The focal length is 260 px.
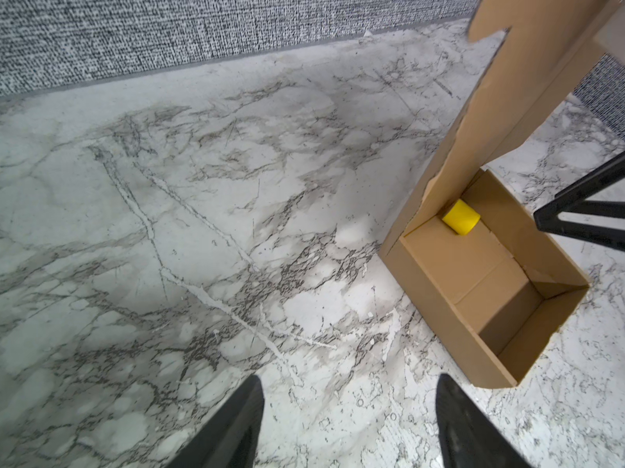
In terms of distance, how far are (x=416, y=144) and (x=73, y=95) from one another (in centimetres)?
41.1

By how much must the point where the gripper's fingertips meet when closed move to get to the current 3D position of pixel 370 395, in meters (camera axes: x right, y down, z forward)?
(0.040, 0.079, 0.129)

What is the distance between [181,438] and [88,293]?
13.4 centimetres

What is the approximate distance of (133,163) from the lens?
0.985ft

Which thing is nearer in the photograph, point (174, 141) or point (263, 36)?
point (174, 141)

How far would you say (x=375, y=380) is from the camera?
226mm

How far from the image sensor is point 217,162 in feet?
1.022

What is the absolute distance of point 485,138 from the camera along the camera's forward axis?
193mm

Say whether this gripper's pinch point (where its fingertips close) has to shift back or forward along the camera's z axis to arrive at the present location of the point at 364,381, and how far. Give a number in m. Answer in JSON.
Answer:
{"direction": "forward", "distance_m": 0.133}

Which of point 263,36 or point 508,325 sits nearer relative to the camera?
point 508,325

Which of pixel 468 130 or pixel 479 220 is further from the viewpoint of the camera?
pixel 479 220

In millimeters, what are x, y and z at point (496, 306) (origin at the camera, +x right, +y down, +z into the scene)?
(203, 75, 263)

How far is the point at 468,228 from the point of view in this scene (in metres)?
0.285

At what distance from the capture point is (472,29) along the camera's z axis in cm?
8.8

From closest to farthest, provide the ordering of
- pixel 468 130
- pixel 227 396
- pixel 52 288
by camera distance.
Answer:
pixel 468 130 → pixel 227 396 → pixel 52 288

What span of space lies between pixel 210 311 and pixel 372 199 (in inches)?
7.95

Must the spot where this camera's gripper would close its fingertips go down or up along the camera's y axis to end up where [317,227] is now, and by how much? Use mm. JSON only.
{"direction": "up", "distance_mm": 59}

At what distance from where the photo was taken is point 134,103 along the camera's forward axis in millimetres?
336

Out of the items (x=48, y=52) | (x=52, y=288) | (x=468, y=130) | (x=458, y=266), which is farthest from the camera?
(x=48, y=52)

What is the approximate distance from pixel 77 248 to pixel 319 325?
220 mm

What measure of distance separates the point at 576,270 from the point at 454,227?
0.124m

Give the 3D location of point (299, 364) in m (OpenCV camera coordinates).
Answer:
(-0.009, 0.106, 0.228)

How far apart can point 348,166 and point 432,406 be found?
256 mm

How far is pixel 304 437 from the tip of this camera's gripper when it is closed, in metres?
0.151

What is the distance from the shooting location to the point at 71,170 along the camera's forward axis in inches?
11.42

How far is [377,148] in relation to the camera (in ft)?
1.140

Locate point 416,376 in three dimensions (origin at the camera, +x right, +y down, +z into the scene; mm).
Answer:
(97, 124, 229)
